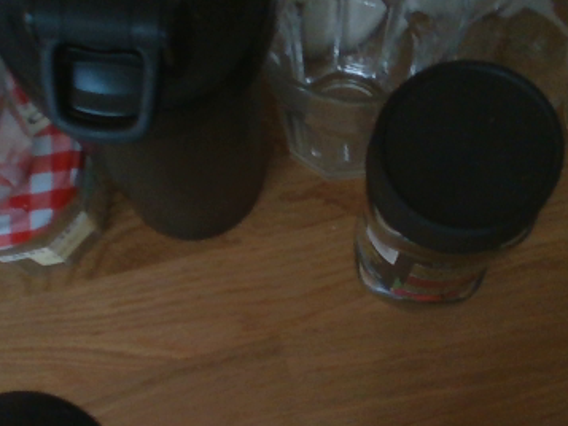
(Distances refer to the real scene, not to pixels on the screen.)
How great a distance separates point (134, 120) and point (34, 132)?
4.81 inches

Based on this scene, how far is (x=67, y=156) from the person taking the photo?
40.4 cm

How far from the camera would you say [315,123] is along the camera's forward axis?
423 millimetres

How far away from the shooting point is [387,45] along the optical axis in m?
0.476

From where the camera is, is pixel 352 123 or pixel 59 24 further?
pixel 352 123

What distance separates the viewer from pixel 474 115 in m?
0.341

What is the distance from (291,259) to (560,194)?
142 mm

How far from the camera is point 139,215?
48.5 centimetres

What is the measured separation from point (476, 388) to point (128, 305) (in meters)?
0.177

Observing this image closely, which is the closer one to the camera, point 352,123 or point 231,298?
point 352,123

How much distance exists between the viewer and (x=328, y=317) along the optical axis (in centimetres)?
48.4

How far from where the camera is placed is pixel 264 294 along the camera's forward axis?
1.599 feet

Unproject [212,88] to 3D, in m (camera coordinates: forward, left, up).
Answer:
(0.306, 0.023, 0.040)

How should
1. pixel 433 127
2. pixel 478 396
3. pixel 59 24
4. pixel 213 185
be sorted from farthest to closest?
pixel 478 396 > pixel 213 185 > pixel 433 127 > pixel 59 24

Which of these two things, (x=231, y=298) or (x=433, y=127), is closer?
(x=433, y=127)

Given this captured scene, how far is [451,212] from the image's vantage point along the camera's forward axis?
0.331 metres

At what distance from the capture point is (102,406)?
0.472 meters

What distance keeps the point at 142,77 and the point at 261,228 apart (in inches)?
8.21

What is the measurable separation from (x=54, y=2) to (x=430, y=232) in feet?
0.477

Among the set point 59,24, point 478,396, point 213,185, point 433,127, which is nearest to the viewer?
point 59,24

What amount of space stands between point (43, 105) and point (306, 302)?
0.698 ft

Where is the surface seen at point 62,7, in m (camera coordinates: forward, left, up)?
(0.285, 0.065, 0.061)

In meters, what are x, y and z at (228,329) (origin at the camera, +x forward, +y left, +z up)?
(0.482, 0.028, -0.059)
